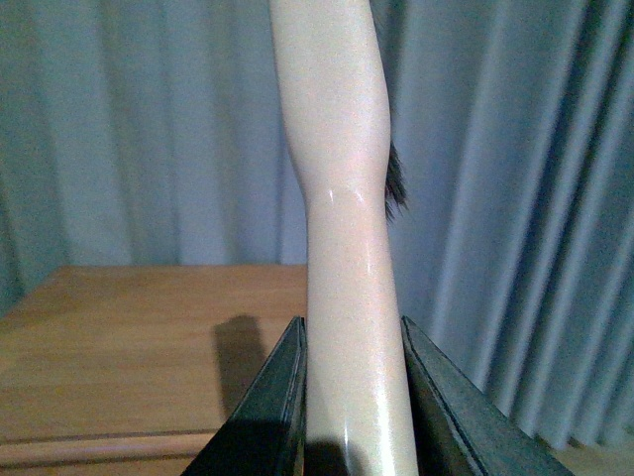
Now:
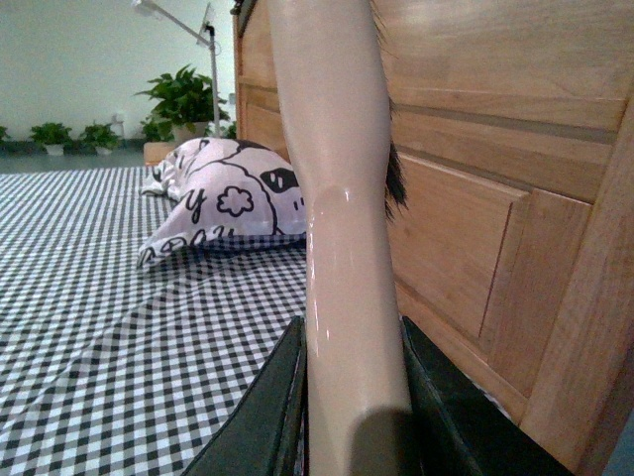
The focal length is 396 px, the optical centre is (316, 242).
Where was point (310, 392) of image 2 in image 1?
moved
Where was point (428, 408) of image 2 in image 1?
on the gripper
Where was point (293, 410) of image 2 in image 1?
on the gripper
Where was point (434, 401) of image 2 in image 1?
on the gripper
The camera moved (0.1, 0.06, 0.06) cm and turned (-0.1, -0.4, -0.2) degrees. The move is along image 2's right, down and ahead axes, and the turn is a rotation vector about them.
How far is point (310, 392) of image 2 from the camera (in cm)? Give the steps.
Match in image 1: it moved, so can't triangulate
Depth by eye ≈ 8.4 cm
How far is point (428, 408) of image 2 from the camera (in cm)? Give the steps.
Match in image 1: it moves with the camera, so can't triangulate
Depth by eye ≈ 7.5 cm
